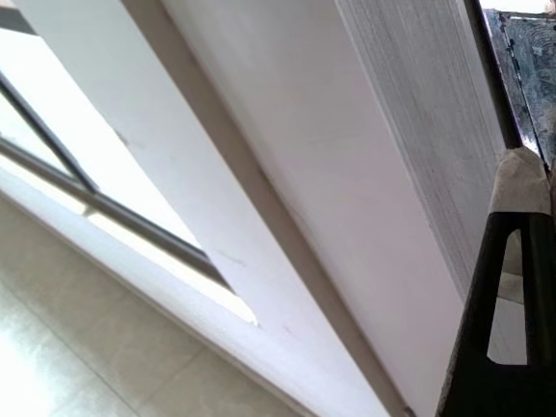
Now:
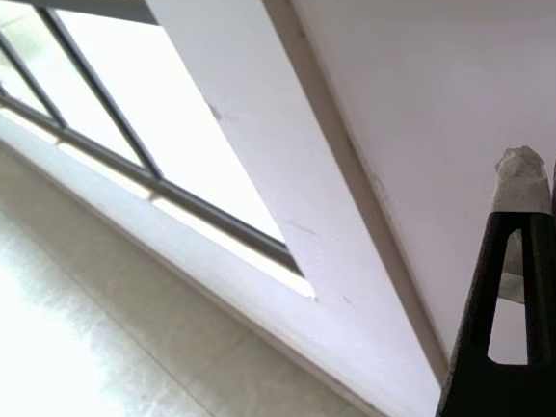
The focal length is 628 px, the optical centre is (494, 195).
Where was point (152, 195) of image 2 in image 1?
[88, 210]
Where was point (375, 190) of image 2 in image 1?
[296, 224]
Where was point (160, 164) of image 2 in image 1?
[90, 177]
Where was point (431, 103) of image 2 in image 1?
[336, 141]
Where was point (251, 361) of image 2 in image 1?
[206, 379]
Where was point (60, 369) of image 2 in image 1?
[3, 395]
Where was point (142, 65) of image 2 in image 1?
[51, 77]
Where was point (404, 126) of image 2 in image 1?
[313, 162]
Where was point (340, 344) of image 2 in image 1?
[290, 368]
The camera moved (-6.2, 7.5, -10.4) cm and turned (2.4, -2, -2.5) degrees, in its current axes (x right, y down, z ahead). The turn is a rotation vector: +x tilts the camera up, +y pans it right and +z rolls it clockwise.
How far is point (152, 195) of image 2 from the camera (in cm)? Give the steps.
Same point in image 1: (88, 210)
Lens distortion: small
With the camera's turn undone = (88, 210) rotated by (-2.4, 2, 2.5) degrees = (117, 219)
Disparity in x = 117 − 152 = -35 px
Pixels from centre = 117 − 494 = -377 px
Depth = (focal length × move right − pixels from centre × move ahead) / disparity = (628 × (-6.2) − (-377) × (-10.4)) / (-35) = (-3893.6 − 3920.8) / (-35) = -7814.4 / (-35) = 223.3 cm
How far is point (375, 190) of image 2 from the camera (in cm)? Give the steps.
Same point in image 1: (296, 224)
Lens distortion: small
With the camera's turn undone = (296, 224) rotated by (-2.4, 2, 2.5) degrees = (318, 242)
Disparity in x = 318 − 375 = -57 px
Pixels from centre = 318 − 494 = -176 px
Depth = (focal length × move right − pixels from centre × move ahead) / disparity = (628 × (-6.2) − (-176) × (-10.4)) / (-57) = (-3893.6 − 1830.4) / (-57) = -5724 / (-57) = 100.4 cm
